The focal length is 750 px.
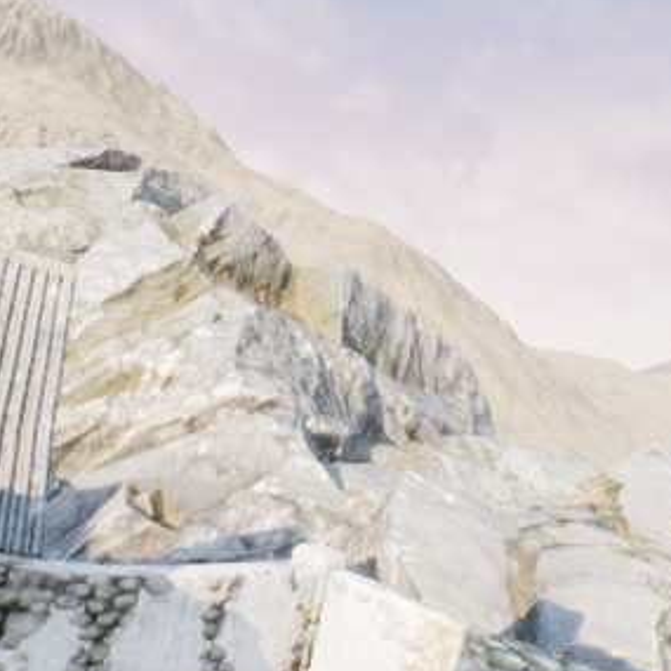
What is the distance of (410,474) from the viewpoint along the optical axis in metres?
17.8

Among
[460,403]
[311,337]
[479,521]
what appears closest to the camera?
[479,521]

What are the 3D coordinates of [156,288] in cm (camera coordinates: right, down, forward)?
(-743, -213, 3149)

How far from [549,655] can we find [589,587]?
106 inches

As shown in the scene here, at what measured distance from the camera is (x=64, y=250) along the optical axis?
3592 centimetres

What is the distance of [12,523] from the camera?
27.5 ft

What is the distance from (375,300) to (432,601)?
2273 centimetres

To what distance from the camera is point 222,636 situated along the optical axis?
457 inches

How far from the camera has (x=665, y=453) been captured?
23735mm

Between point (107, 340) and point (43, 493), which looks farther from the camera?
point (107, 340)

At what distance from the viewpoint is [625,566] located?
14.6m

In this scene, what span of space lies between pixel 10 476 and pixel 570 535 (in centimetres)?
1433

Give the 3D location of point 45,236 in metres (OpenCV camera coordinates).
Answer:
(-13.99, -4.92, 36.07)

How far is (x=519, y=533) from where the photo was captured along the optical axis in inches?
679

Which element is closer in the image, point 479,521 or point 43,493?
point 43,493

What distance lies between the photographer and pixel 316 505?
17.7 meters

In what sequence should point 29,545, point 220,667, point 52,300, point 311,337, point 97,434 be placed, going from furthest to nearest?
1. point 311,337
2. point 97,434
3. point 220,667
4. point 52,300
5. point 29,545

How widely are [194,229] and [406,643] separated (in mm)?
23862

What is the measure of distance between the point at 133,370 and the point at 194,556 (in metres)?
8.45

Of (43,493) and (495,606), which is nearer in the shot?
(43,493)

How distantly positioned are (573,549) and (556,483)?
7340 millimetres

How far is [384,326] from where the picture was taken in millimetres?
36367

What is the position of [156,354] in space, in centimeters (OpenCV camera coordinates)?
(-547, 39, 2364)
